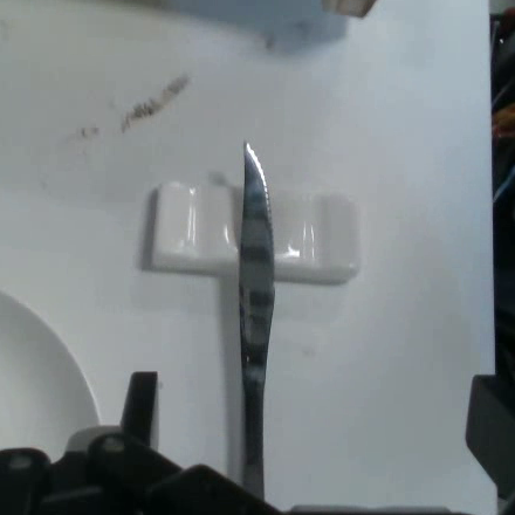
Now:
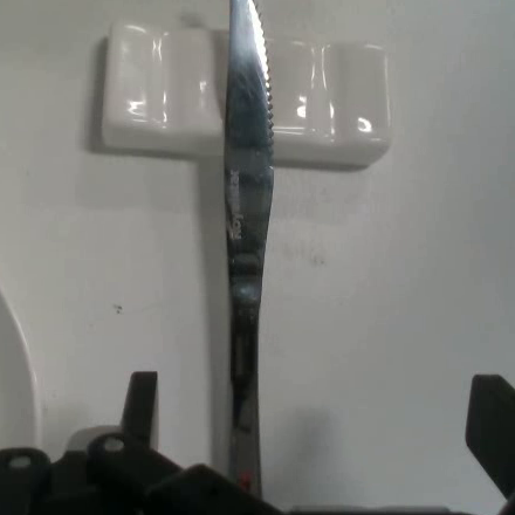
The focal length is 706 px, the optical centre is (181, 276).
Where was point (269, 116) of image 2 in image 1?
[271, 242]
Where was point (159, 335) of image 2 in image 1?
[191, 405]
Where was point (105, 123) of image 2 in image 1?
[155, 250]
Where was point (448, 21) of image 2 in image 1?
[406, 177]
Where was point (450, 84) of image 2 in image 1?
[407, 223]
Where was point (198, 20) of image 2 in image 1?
[221, 178]
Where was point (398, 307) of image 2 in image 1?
[370, 388]
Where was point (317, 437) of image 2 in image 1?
[309, 486]
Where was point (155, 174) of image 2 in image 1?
[189, 287]
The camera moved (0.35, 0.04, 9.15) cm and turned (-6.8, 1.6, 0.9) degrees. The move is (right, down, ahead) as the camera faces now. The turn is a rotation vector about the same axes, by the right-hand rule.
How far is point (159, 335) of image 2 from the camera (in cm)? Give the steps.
In image 1: (191, 405)
Lens distortion: small
Without the rotation = (191, 405) rotated by (6.8, -1.6, -0.9) degrees = (173, 320)
Disparity in y = 320 − 335 = -15 px
Pixels from centre = 320 − 276 = 44 px
Depth = (focal length × move down − pixels from centre × move ahead) / disparity = (706 × 0.04 − 44 × 9.15) / (-15) = (28.24 − 402.6) / (-15) = -374.36 / (-15) = 25.0 cm
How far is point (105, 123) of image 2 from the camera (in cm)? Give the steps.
In image 1: (155, 250)
Lens distortion: small
Without the rotation = (155, 250) rotated by (6.8, -1.6, -0.9) degrees = (134, 166)
Disparity in y = 166 − 123 = 43 px
Pixels from centre = 166 − 276 = -110 px
Depth = (focal length × move down − pixels from centre × move ahead) / disparity = (706 × 0.04 − (-110) × 9.15) / 43 = (28.24 − (-1006.5)) / 43 = 1034.74 / 43 = 24.1 cm
